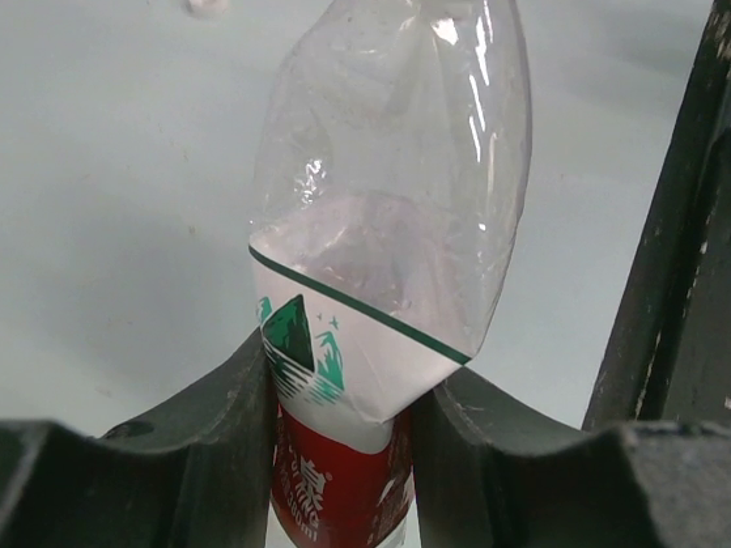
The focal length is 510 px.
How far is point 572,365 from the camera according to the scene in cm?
28.1

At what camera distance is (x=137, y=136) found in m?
0.342

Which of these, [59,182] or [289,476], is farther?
[59,182]

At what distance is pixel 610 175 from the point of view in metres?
0.329

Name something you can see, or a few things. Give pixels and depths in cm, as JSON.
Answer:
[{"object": "red-and-white label", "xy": [338, 472], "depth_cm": 10.7}]

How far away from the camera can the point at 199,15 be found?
387mm

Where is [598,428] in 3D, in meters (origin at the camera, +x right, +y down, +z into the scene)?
(0.121, 0.080, 0.267)

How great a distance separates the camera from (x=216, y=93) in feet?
1.169

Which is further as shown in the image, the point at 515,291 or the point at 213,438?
the point at 515,291

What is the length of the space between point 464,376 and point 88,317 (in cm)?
26.1

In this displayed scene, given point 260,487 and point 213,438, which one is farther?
point 260,487

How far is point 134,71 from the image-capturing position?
1.198ft

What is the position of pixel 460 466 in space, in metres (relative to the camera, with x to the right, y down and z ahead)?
(0.013, 0.026, 0.070)

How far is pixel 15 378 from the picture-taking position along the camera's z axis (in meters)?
0.276

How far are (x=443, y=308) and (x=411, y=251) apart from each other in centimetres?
1.3

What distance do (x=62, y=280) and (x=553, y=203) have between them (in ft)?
0.998

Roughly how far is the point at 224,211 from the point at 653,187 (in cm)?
27.2

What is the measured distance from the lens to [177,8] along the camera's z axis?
390mm
